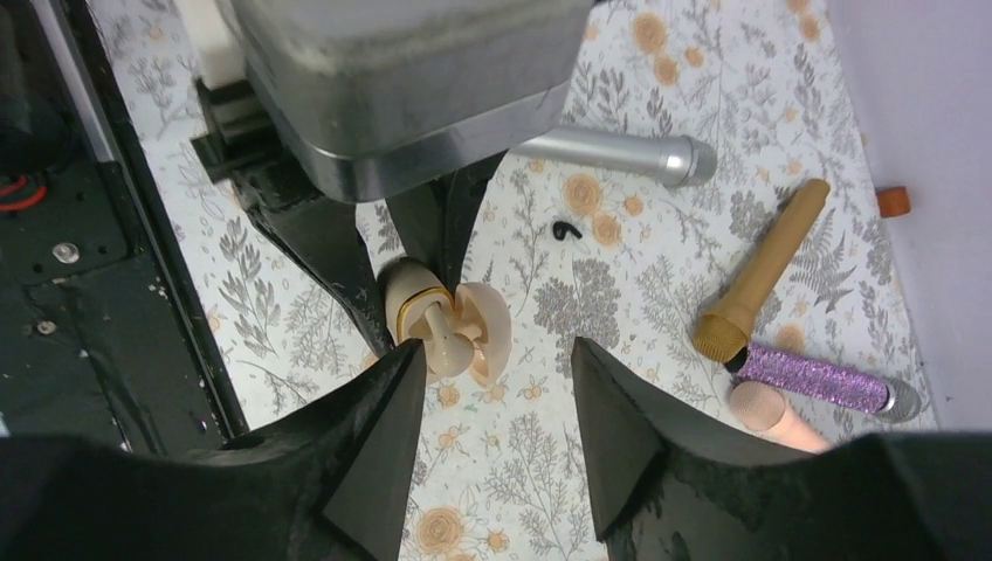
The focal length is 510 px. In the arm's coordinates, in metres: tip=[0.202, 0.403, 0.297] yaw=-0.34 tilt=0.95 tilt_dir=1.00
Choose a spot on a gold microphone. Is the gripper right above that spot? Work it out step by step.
Gold microphone: pixel (724, 327)
Spot straight below the gripper: (471, 341)
Offset right in the image ~ 0.296 m
Offset up in the image ~ -0.009 m (measured in the arm's xy plane; from this camera angle, the point appears above the landing spot)
Image right, in the arm's axes = (cos(yaw), sin(yaw)) = (cos(-0.34), sin(-0.34)) = (0.943, -0.333)
Image up, in the arm's axes = (-sin(yaw), cos(yaw)) = (0.333, 0.943)
Move = offset right * image right + offset up * image up = 0.296 * (0.943, -0.333) + (-0.009) * (0.333, 0.943) = (0.276, -0.107) m
Target = tip + move = (0.202, 0.403) + (0.276, -0.107) = (0.478, 0.296) m
Distance to move = sqrt(0.276**2 + (-0.107)**2) = 0.296 m
Lined up (within 0.02 m)? 0.296 >= 0.02, so no
